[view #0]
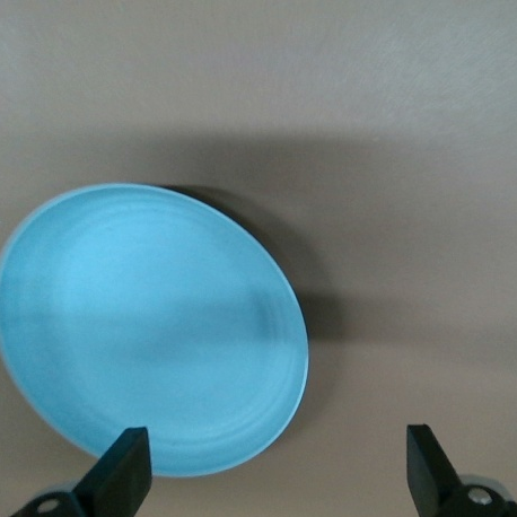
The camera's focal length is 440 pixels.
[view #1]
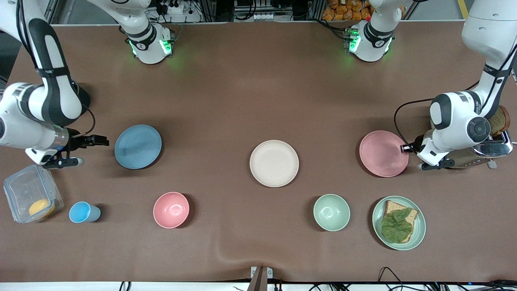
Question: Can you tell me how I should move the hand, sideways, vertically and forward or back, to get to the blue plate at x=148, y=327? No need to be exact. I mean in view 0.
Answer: 4 inches left, 0 inches up, 5 inches forward

